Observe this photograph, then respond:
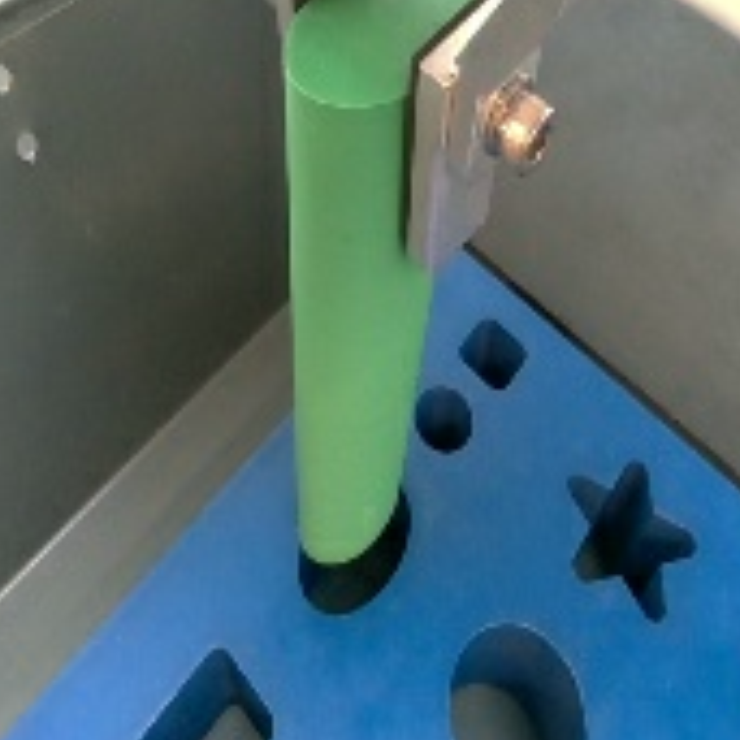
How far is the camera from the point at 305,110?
4.56 inches

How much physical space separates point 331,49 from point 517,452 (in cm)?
16.8

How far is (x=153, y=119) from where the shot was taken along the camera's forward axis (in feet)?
0.850

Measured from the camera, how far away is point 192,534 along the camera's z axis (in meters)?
0.237

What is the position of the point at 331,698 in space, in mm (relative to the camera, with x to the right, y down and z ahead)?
(-12, 77, 217)

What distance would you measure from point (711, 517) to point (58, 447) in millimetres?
253

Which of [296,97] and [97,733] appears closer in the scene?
[296,97]

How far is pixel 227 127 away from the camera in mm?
286

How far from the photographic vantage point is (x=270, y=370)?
327 mm

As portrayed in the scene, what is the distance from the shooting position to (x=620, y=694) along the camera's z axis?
0.731 feet

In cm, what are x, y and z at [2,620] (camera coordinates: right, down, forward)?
(-14.6, 7.5, 26.8)

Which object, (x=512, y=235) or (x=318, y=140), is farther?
(x=512, y=235)

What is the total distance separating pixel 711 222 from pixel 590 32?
0.091 meters

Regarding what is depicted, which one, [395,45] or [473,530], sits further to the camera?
[473,530]

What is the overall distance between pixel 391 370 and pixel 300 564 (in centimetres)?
9.3

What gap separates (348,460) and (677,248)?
0.205 metres

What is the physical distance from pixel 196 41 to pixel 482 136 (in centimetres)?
18.5

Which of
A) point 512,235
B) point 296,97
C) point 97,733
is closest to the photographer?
point 296,97

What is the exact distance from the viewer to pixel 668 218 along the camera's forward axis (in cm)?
31.8

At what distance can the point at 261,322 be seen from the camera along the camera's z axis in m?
0.337

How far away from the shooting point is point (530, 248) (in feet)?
1.149

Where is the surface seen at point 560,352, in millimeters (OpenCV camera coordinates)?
(78, -6, 281)

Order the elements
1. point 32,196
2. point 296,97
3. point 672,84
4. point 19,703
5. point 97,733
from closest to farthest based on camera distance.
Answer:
point 296,97 < point 97,733 < point 32,196 < point 19,703 < point 672,84
